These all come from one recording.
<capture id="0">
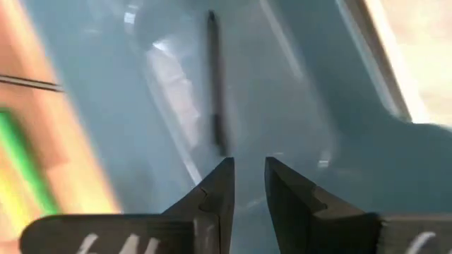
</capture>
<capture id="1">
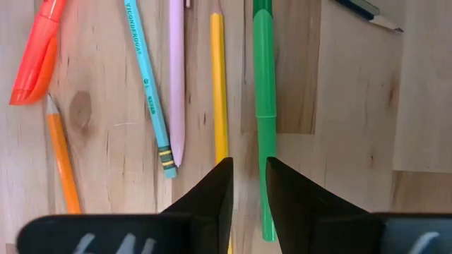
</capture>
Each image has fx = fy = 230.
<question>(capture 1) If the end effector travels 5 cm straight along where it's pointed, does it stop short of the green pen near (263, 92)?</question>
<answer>Nope.</answer>
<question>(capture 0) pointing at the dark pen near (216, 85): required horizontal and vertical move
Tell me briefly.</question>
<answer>Go 2.5 cm to the left and 1.4 cm up.</answer>
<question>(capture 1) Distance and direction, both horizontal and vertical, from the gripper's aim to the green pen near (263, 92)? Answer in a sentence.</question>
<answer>Move 0.8 cm to the right and 2.9 cm up to align with the green pen near (263, 92).</answer>
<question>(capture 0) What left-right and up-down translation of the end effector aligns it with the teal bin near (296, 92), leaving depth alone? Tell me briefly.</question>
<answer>Go 6.0 cm to the right and 0.6 cm up.</answer>
